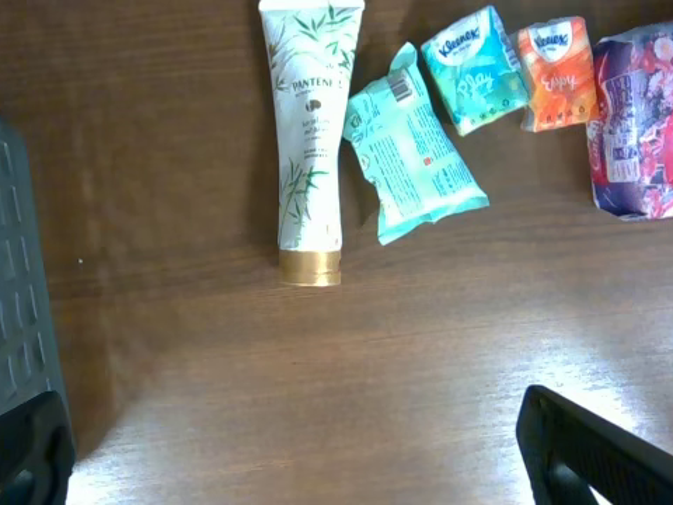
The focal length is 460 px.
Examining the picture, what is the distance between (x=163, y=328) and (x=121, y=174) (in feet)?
0.434

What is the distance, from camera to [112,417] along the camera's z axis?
0.382 m

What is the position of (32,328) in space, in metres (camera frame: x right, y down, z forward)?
(-0.228, 0.057, 0.321)

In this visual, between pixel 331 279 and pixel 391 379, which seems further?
pixel 391 379

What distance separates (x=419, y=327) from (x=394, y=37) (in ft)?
0.772

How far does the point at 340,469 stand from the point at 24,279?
1.000ft

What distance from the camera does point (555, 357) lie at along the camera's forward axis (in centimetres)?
41.0

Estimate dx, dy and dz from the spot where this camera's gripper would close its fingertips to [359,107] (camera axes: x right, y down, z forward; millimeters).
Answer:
(26, -141, 245)

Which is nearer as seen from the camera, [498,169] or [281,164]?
[281,164]

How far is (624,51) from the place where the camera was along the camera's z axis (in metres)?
0.327

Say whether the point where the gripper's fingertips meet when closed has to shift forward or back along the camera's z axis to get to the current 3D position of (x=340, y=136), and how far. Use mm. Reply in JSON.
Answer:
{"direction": "forward", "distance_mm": 239}

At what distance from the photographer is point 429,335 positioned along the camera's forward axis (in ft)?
1.303

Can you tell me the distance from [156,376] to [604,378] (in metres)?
0.392

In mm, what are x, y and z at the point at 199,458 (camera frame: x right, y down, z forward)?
(-122, 183, 395)

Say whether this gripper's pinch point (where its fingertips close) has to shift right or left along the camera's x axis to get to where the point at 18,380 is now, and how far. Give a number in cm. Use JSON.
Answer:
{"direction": "left", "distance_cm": 20.7}

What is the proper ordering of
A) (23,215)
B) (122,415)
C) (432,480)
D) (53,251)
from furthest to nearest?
(432,480) > (122,415) > (53,251) > (23,215)

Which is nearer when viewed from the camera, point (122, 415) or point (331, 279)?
point (331, 279)

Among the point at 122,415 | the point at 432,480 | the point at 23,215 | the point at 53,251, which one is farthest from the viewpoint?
the point at 432,480

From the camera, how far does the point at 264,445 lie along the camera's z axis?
1.308 ft

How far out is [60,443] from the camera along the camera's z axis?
89mm

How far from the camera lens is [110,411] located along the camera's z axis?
0.381m

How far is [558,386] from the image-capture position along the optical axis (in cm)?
41.5

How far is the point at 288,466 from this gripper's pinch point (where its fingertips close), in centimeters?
34.9

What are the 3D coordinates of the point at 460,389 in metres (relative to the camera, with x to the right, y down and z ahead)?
(0.107, 0.119, 0.407)

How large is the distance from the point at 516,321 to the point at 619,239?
10.8cm

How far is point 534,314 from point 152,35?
38.7cm

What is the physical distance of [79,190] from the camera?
35.1 centimetres
